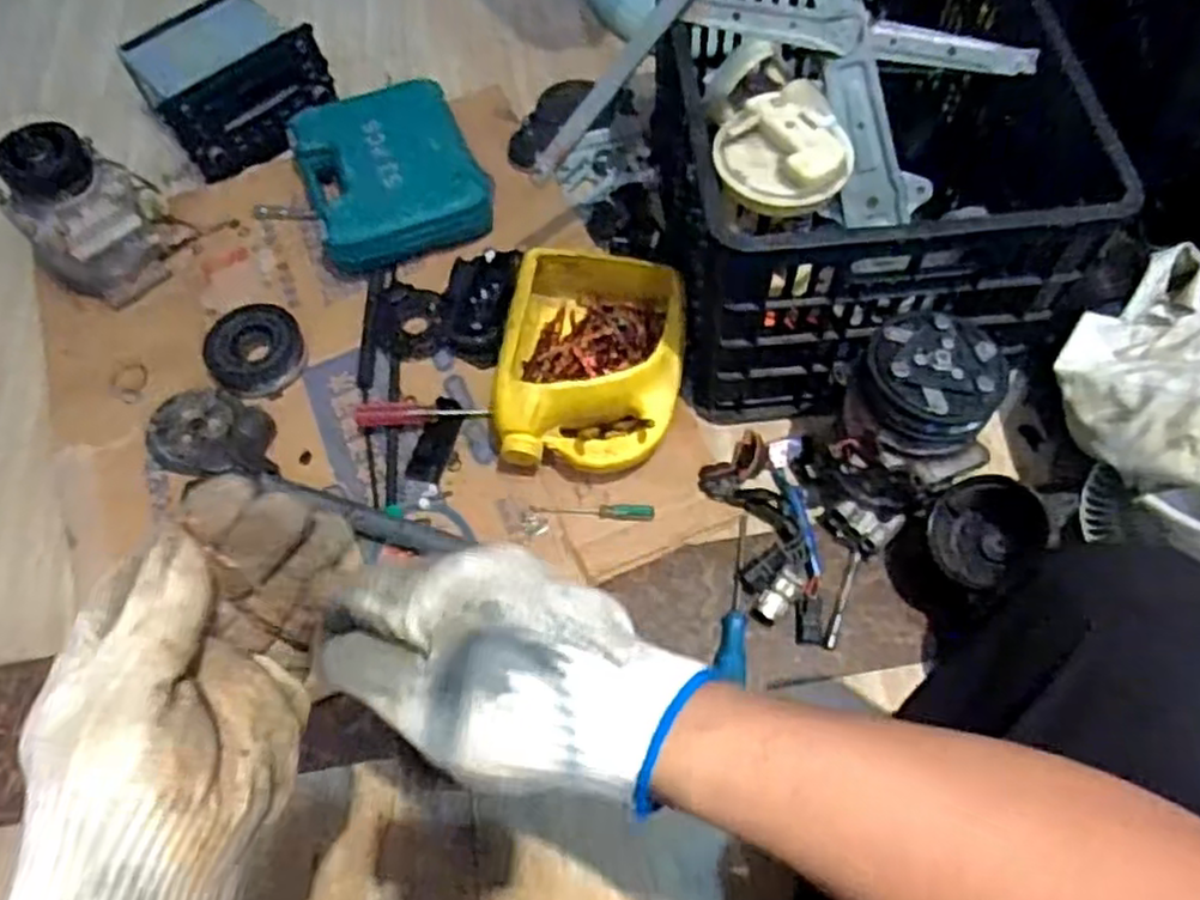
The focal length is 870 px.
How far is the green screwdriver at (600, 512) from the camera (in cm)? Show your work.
Edges: (533, 511), (655, 511)
Physical size across the line of sight ≈ 11.9 cm
Apparent size = 655 − 533 = 122 px
Depth = focal length × physical size ÷ apparent size = 870 × 11.9 ÷ 122 = 84.9 cm
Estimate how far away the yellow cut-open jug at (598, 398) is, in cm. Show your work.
Edges: (588, 253), (588, 473)
Physical size across the line of sight ≈ 22.2 cm
Apparent size = 473 − 253 = 220 px
Depth = focal length × physical size ÷ apparent size = 870 × 22.2 ÷ 220 = 87.8 cm
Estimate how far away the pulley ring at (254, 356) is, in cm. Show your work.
Edges: (202, 350), (306, 350)
Physical size across the line of sight ≈ 11.3 cm
Apparent size = 306 − 202 = 104 px
Depth = focal length × physical size ÷ apparent size = 870 × 11.3 ÷ 104 = 94.5 cm
